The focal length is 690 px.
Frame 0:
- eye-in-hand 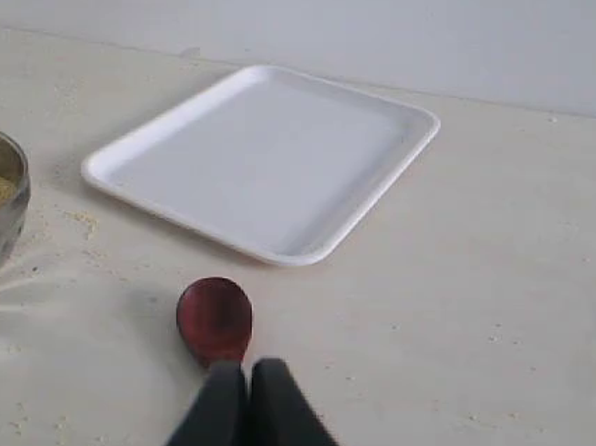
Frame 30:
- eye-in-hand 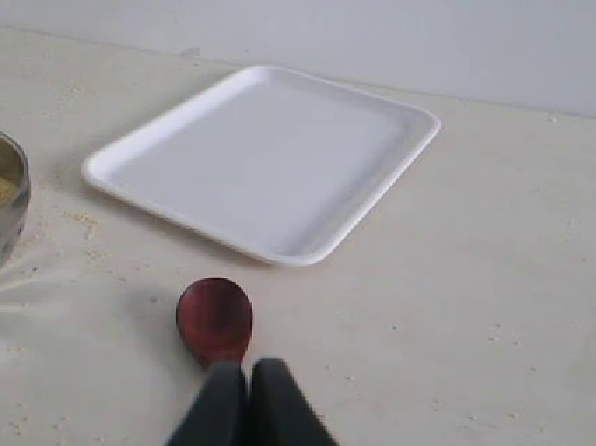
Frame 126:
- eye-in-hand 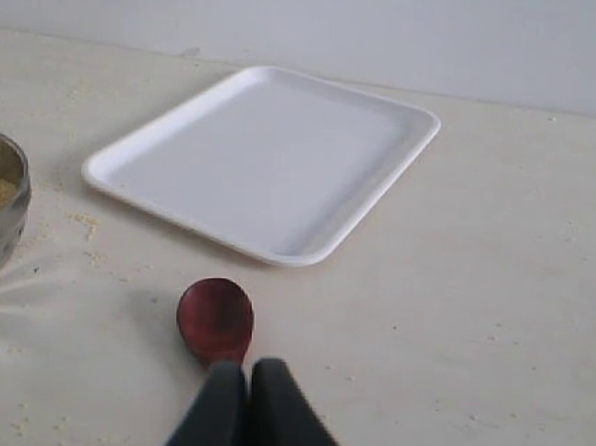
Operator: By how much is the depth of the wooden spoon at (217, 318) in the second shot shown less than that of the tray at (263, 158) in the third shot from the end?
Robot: 16.5 centimeters
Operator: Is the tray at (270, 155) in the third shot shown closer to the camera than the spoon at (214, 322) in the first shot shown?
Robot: no
